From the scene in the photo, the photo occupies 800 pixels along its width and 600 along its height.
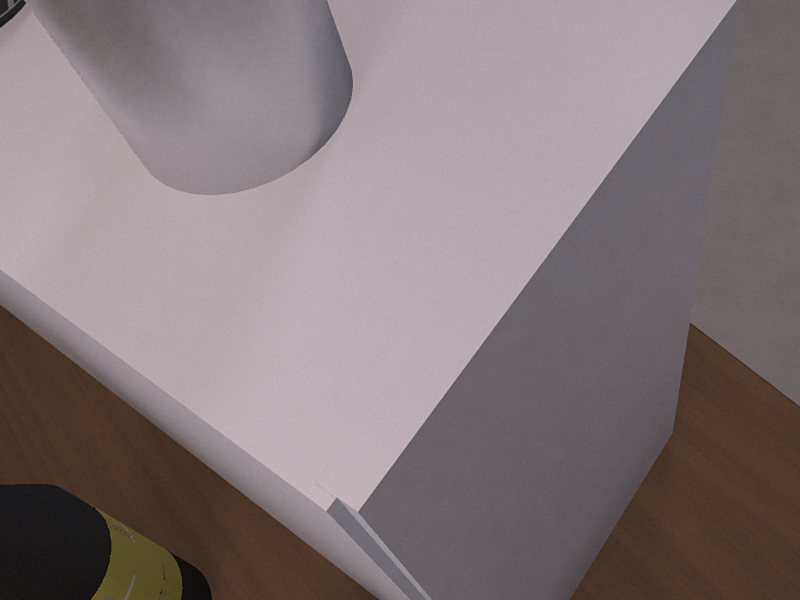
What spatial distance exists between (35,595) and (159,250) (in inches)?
8.15

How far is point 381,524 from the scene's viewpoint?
0.178 metres

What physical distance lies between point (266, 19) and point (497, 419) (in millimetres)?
112

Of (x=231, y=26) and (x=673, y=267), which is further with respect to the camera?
(x=673, y=267)

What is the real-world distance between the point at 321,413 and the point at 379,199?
59 millimetres

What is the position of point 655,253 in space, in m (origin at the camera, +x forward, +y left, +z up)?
(0.263, -0.082, 0.015)

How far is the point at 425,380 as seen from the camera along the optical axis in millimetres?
178

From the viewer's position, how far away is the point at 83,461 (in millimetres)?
543

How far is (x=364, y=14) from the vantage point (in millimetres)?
247

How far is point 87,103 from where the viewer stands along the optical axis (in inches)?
9.99

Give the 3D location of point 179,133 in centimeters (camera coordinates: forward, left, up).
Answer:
(20.1, 5.4, 4.1)

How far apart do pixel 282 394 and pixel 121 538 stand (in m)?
0.252

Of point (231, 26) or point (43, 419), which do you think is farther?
point (43, 419)

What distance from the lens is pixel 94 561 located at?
36.5cm

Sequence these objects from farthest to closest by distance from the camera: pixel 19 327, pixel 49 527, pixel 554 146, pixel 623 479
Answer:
1. pixel 19 327
2. pixel 623 479
3. pixel 49 527
4. pixel 554 146

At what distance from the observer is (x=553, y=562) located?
0.353 meters

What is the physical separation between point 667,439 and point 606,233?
28.3cm

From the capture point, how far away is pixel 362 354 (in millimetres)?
185

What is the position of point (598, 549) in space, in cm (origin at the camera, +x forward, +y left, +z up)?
(43.7, -10.6, -13.3)

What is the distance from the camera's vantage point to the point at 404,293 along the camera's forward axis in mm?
191

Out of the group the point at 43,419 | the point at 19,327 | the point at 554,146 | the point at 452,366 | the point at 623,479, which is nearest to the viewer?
the point at 452,366

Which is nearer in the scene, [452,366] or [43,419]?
[452,366]

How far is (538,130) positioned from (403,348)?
0.225 feet
